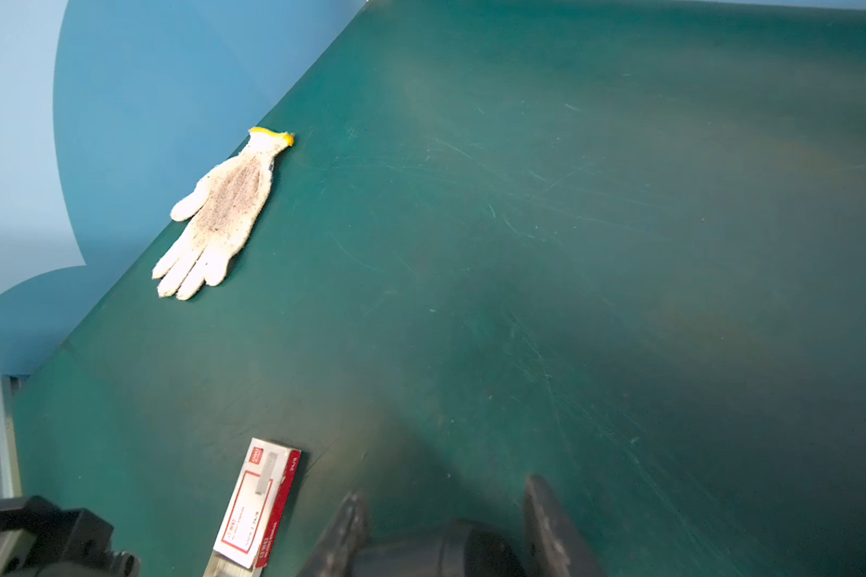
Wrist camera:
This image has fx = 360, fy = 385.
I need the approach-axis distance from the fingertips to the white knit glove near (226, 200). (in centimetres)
~37.6 centimetres.
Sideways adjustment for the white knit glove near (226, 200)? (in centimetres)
24.6 centimetres to the left.
